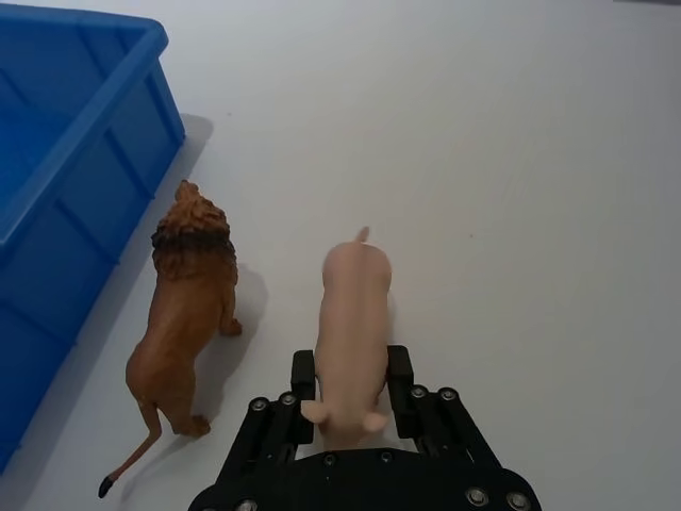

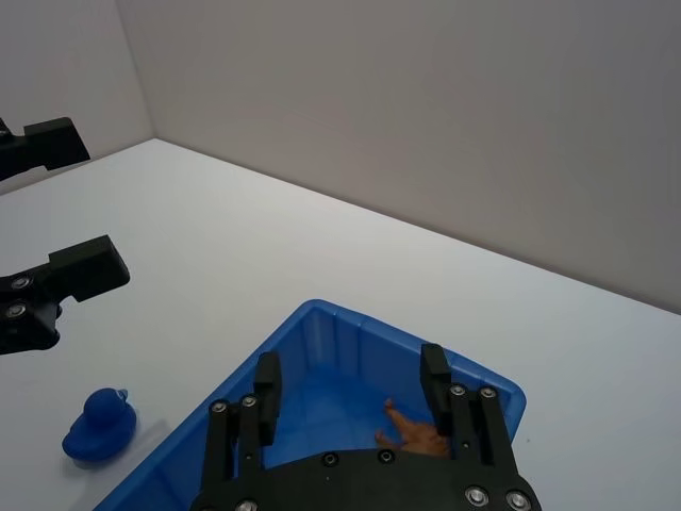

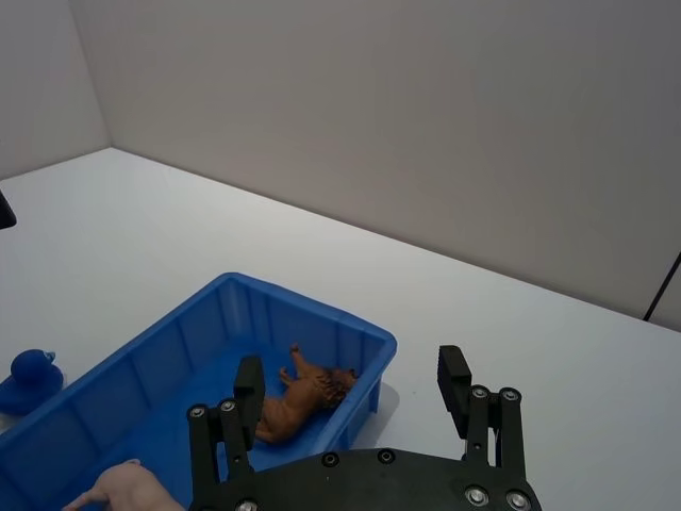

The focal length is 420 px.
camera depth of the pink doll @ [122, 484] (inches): 10.5
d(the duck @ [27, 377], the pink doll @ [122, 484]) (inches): 5.8
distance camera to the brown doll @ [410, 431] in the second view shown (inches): 11.5
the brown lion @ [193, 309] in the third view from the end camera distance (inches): 6.3
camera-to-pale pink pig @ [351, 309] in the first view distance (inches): 6.5
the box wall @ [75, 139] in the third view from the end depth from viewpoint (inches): 7.1
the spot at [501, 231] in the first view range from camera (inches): 9.3
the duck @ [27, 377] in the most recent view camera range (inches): 13.5
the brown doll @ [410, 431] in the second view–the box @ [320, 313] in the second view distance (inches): 4.4
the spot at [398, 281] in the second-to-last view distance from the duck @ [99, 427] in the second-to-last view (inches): 12.2
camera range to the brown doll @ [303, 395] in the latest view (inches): 12.9
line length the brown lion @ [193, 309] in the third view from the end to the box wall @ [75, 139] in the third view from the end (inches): 3.7
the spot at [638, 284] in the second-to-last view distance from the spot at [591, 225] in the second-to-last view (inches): 3.1
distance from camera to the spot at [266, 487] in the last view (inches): 4.2
